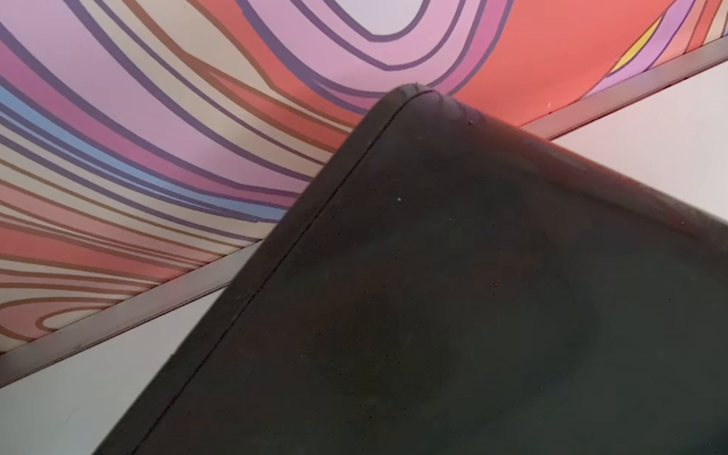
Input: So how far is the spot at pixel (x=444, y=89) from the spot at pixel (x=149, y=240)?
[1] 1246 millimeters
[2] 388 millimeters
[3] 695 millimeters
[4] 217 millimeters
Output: [4] 217 millimeters
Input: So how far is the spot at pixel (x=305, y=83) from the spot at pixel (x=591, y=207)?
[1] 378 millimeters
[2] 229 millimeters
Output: [2] 229 millimeters
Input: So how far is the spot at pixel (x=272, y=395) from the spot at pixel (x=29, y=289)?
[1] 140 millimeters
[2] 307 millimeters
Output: [2] 307 millimeters
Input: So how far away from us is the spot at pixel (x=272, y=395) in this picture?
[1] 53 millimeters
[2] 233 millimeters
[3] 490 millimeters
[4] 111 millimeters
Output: [4] 111 millimeters
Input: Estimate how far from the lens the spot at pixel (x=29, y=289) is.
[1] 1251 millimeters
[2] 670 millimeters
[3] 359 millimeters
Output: [3] 359 millimeters
